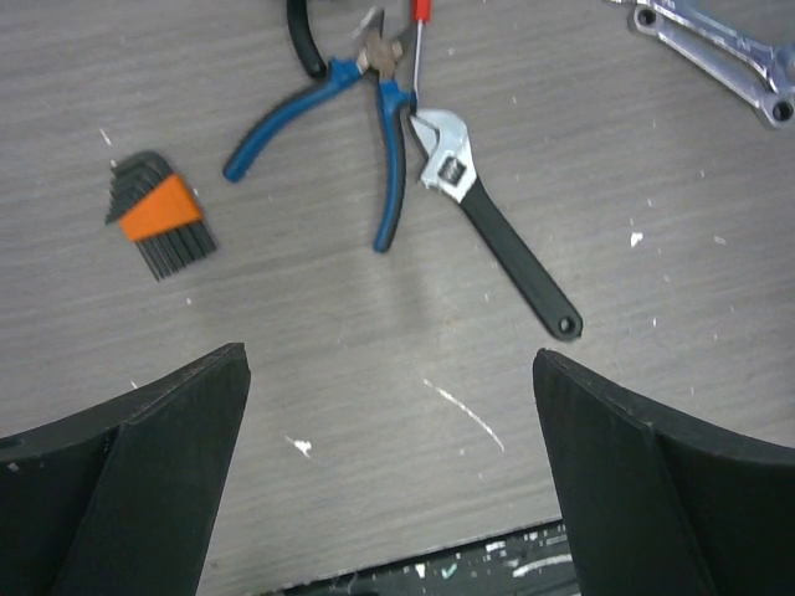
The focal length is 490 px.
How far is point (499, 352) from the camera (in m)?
0.348
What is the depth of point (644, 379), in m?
0.358
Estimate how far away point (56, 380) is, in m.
0.326
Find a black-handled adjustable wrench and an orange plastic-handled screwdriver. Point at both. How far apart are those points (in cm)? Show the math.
Black-handled adjustable wrench: pixel (442, 135), depth ≈ 32.2 cm
Orange plastic-handled screwdriver: pixel (424, 19), depth ≈ 31.6 cm
Difference across the image ≈ 7.6 cm
Depth difference = 32.2 − 31.6 = 0.6 cm
Straight-line distance = √(difference across the image² + depth difference²) = √(7.6² + 0.6²) = 7.6 cm
